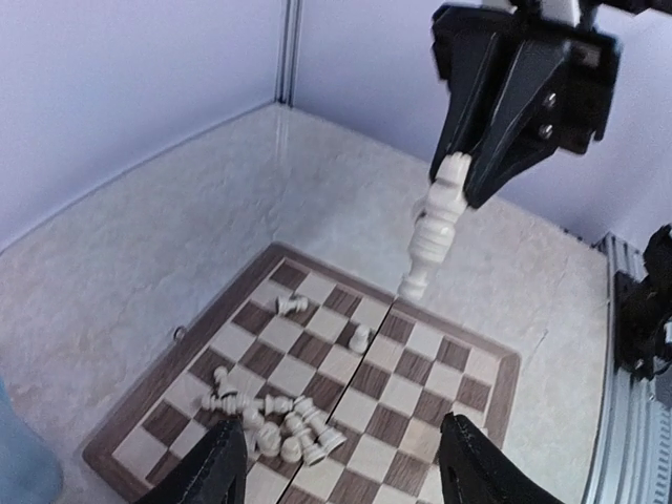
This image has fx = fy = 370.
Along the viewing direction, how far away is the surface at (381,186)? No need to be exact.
22 inches
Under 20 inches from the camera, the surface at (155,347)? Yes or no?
Yes
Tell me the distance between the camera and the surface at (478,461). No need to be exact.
3 inches
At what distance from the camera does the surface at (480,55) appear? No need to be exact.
5 inches
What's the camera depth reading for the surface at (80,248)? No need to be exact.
15 inches
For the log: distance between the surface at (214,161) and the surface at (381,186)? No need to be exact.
10 inches
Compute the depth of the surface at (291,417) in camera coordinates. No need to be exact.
10 inches
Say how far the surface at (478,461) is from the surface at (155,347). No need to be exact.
13 inches
